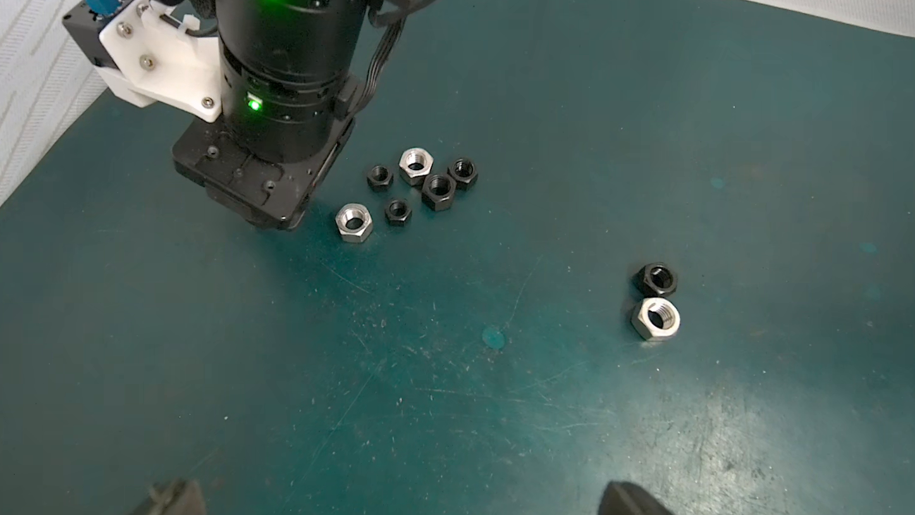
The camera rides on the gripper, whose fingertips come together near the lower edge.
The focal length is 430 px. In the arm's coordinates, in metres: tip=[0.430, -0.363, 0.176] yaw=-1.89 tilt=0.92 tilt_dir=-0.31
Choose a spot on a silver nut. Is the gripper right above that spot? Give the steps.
Silver nut: pixel (417, 160)
Spot straight below the gripper: (407, 494)
Gap right in the picture ≈ 0.010 m
Gap up in the picture ≈ 0.211 m
Picture right, in the arm's axes = (cos(yaw), sin(yaw)) = (cos(-1.89), sin(-1.89)) = (-0.314, -0.949)
Picture up, in the arm's axes = (-sin(yaw), cos(yaw)) = (0.949, -0.314)
Move = gap right · picture right + gap up · picture up = 0.010 · (-0.314, -0.949) + 0.211 · (0.949, -0.314) = (0.197, -0.076) m
New position = tip + move = (0.430, -0.363) + (0.197, -0.076) = (0.627, -0.439) m
Length of the move = √(0.197² + (-0.076)²) = 0.211 m
Lined up (within 0.02 m)? 0.211 ≥ 0.02, so no
